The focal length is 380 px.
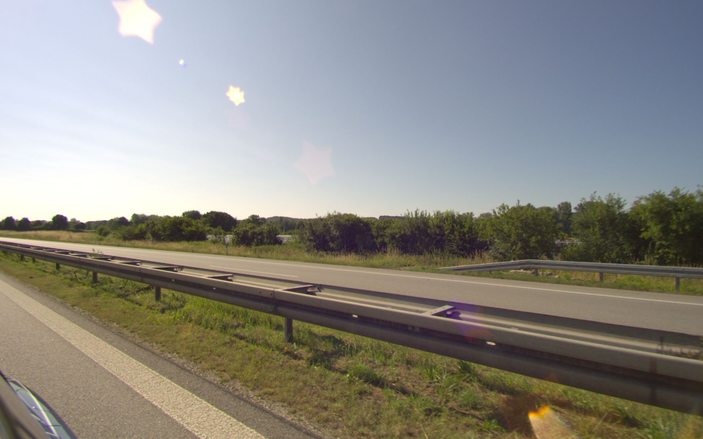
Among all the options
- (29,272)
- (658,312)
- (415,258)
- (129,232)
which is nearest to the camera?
(658,312)

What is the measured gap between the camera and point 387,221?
106ft

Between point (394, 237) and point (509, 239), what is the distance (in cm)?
920

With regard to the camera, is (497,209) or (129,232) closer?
(497,209)

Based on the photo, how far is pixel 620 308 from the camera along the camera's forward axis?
26.9ft

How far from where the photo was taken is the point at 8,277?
1173cm

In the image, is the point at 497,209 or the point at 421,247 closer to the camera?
the point at 497,209

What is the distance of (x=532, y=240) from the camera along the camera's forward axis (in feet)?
71.9

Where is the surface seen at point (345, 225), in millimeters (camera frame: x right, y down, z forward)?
(-571, 522, 32607)

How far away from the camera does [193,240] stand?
170 feet

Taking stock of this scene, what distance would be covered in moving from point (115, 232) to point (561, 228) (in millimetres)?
76634

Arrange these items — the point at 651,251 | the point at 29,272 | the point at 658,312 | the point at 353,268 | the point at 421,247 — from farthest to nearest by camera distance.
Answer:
the point at 421,247 > the point at 651,251 > the point at 353,268 > the point at 29,272 > the point at 658,312

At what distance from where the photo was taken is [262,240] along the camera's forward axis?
42.3 m

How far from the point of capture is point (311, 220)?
118 feet

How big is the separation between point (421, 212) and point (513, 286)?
18.2 metres

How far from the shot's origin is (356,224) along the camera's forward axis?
1303 inches

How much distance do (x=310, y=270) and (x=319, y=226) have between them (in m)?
18.8

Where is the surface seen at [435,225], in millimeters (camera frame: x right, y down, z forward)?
(6169, 428, 27963)

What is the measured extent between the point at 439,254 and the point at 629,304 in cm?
1823

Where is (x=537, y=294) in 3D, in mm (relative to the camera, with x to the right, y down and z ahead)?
(4954, 1951, 10239)

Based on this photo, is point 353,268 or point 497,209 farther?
point 497,209

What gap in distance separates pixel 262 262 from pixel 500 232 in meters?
14.5

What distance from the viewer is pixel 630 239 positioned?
1999 cm
